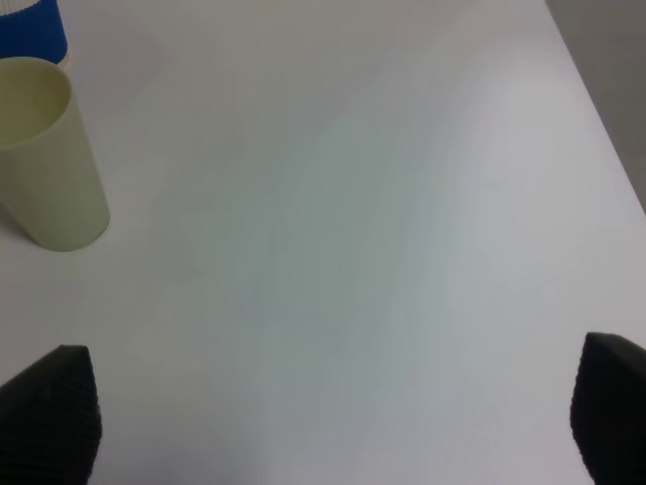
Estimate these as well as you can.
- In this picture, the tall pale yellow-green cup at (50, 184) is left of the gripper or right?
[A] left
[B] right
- A
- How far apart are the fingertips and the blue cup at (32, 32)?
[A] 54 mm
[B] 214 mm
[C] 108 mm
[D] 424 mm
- D
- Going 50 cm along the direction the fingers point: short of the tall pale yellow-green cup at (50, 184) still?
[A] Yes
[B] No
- B
